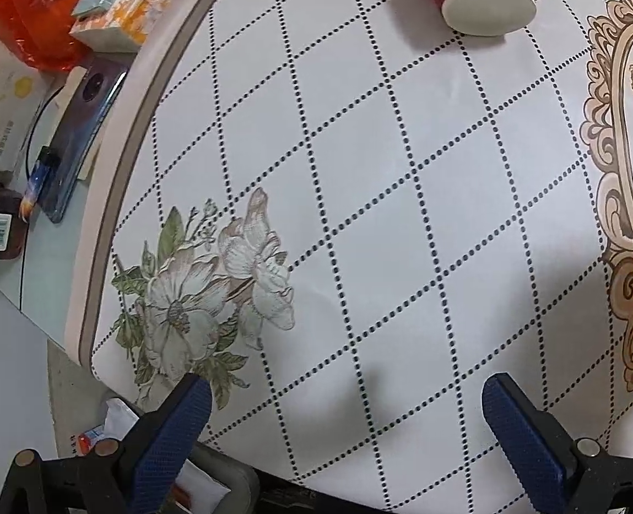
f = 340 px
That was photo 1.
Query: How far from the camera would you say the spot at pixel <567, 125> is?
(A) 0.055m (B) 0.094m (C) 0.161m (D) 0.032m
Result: (C) 0.161m
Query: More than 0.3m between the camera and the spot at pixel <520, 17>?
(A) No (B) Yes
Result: (A) No
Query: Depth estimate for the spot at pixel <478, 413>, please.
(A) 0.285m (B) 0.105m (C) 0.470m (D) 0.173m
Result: (D) 0.173m
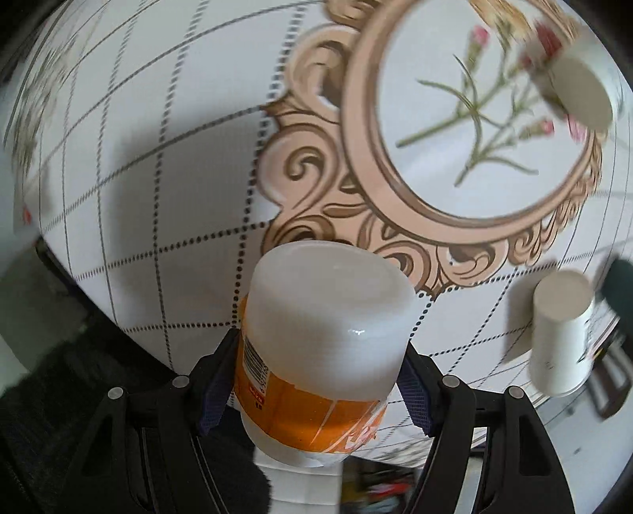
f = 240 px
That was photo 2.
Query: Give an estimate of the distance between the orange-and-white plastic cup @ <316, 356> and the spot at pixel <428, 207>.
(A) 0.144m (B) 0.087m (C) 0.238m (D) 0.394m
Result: (B) 0.087m
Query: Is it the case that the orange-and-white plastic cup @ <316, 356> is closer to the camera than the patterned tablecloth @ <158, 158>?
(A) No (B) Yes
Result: (B) Yes
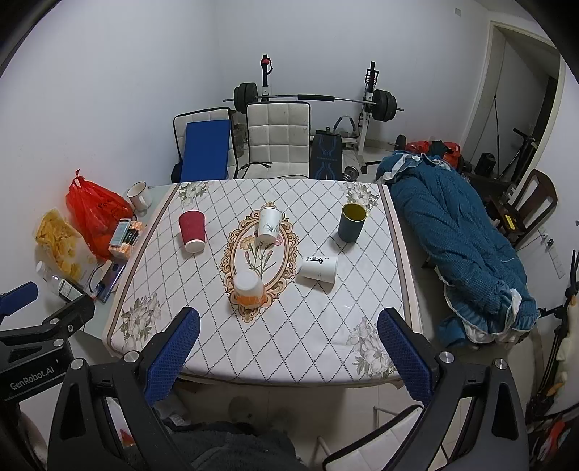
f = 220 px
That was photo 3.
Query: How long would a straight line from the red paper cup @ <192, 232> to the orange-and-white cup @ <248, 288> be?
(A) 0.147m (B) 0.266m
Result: (B) 0.266m
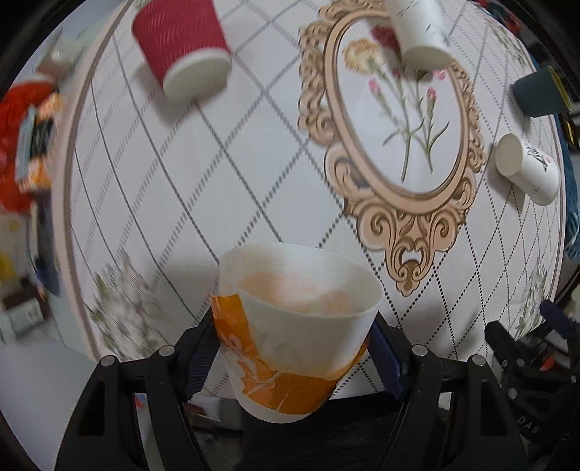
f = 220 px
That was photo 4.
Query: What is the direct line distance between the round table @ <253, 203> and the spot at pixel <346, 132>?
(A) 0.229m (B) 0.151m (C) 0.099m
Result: (C) 0.099m
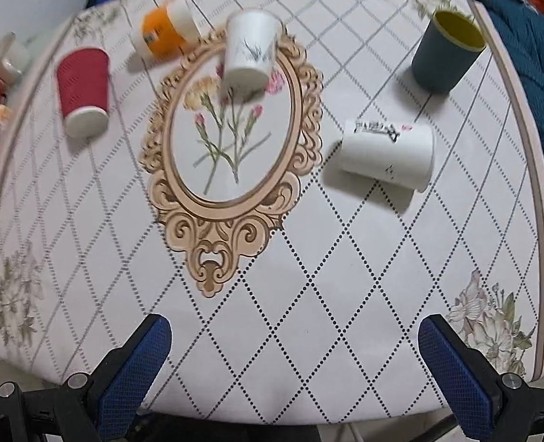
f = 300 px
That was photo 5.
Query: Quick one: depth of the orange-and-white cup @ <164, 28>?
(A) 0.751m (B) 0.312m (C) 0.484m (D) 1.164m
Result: (B) 0.312m
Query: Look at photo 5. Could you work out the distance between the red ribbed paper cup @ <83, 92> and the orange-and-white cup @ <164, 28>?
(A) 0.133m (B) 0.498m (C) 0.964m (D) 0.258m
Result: (A) 0.133m
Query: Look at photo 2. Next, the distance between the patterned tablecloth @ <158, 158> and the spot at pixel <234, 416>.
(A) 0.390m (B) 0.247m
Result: (B) 0.247m
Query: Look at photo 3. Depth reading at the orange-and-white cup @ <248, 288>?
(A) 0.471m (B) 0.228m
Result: (A) 0.471m
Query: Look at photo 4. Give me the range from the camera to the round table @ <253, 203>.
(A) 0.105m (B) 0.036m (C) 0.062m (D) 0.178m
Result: (D) 0.178m
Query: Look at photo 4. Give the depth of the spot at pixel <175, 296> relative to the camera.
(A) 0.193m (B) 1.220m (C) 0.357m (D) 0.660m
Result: (A) 0.193m
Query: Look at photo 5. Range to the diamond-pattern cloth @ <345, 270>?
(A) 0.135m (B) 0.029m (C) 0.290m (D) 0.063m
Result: (C) 0.290m
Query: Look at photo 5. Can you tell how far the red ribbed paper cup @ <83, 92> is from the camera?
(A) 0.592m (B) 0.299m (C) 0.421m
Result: (B) 0.299m
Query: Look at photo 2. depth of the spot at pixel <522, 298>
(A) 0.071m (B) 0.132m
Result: (B) 0.132m
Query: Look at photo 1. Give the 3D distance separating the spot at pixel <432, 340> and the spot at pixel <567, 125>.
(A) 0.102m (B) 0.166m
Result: (B) 0.166m
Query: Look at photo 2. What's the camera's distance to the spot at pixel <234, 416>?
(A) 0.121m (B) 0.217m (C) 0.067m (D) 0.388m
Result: (B) 0.217m
